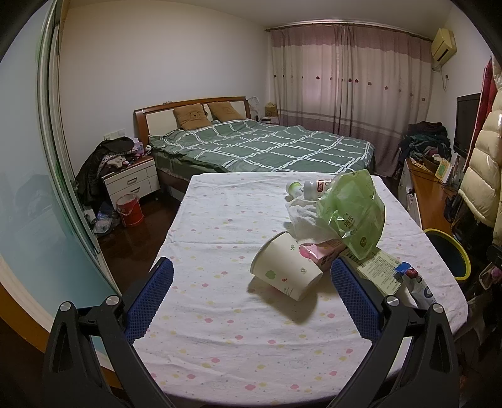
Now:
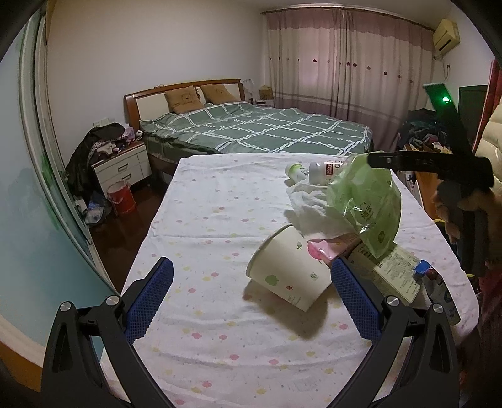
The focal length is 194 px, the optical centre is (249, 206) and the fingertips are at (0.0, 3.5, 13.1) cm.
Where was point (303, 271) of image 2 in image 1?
[295, 267]
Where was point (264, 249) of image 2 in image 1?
[264, 250]
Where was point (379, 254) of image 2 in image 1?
[362, 256]
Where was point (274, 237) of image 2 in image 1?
[272, 240]
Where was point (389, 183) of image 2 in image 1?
[371, 196]
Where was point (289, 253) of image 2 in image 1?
[284, 253]
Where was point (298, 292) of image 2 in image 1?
[291, 283]
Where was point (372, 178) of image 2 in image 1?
[356, 192]
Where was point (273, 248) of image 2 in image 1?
[271, 249]
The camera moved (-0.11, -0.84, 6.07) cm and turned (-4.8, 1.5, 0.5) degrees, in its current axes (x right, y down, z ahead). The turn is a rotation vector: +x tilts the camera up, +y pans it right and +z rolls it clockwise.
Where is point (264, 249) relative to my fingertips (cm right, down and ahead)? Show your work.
In image 1: (264, 250)
Lens distortion: small
Without the rotation = (264, 250) rotated by (4.8, -1.5, -0.5) degrees = (259, 233)
Shift in y = 233 - 249 = -16 px
Pixels from centre = 233 - 206 = 27 px
Depth = (focal length * move down - pixels from centre * move ahead) / shift = (194 * (-0.84) - 27 * 6.07) / (-16) = (-162.96 - 163.89) / (-16) = -326.85 / (-16) = 20.4 cm
Right of the camera = (x - centre x) * depth / focal length = (264 - 249) * 20.4 / 194 = 1.6 cm
Down from the camera = (y - centre y) * depth / focal length = (249 - 206) * 20.4 / 194 = 4.5 cm
From the fingertips = (right, down, depth) - fingertips = (1.6, 4.5, 20.4) - (0.0, 3.5, 13.1) = (1.6, 1.0, 7.3) cm
Would the fingertips close on that exact spot? no
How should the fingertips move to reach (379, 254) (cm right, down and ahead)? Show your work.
In image 1: (362, 256)
Lens distortion: too large to triangulate
Depth: about 20.7 cm
Right of the camera: about 17.1 cm
Down from the camera: about 6.2 cm
From the fingertips = (right, down, depth) - fingertips = (17.1, 6.2, 20.7) - (0.0, 3.5, 13.1) = (17.1, 2.7, 7.6) cm
Would the fingertips close on that exact spot? no
